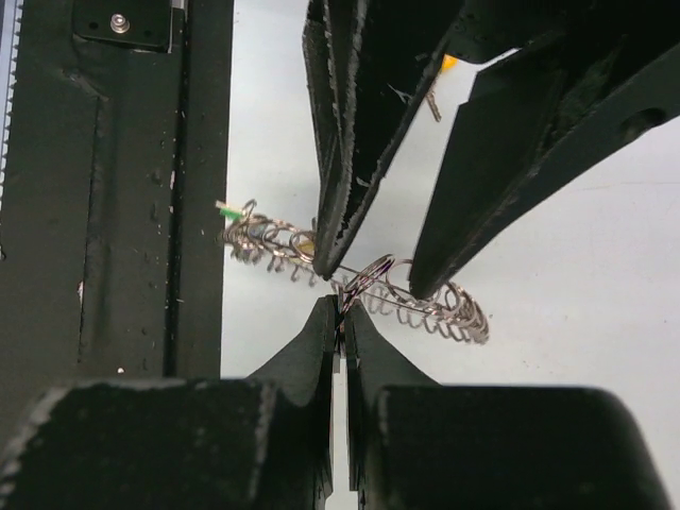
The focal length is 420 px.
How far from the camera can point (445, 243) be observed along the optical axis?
0.118 m

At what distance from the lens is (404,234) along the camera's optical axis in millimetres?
382

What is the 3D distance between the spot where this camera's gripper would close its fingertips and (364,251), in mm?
224

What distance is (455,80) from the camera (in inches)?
16.26

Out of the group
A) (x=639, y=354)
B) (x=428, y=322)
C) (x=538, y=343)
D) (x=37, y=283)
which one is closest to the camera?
(x=37, y=283)

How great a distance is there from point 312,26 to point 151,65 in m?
0.288

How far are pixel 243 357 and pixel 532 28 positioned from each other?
0.303m

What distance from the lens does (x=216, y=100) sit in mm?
358

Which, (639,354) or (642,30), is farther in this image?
(639,354)

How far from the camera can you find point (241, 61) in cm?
36.5

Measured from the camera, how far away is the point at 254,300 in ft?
1.135

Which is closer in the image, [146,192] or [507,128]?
[507,128]

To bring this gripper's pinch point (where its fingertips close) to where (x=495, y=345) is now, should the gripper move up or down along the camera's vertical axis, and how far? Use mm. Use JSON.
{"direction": "down", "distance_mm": 67}

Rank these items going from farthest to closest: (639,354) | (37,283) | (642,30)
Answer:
(639,354)
(37,283)
(642,30)

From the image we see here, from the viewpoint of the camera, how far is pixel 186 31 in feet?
1.176

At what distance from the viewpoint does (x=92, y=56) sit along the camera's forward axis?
0.329 metres

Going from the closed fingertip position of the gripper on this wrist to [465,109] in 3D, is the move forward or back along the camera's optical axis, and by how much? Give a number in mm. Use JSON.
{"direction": "back", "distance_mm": 28}

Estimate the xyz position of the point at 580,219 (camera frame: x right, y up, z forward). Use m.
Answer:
(0.247, 0.040, 0.432)

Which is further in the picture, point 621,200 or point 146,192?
point 621,200

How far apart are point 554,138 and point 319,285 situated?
0.283 metres

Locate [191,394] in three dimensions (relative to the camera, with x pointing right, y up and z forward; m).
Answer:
(-0.013, -0.011, 0.034)

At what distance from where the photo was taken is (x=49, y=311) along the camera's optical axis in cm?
30.3

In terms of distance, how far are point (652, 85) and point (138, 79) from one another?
14.27 inches

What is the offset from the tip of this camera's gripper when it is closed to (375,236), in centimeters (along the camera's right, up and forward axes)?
(2.9, 3.6, 22.6)

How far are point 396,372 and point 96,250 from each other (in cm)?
31.0

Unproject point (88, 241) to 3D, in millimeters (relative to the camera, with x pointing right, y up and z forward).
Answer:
(-196, 12, 315)

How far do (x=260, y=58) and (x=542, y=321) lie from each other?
36.4 centimetres
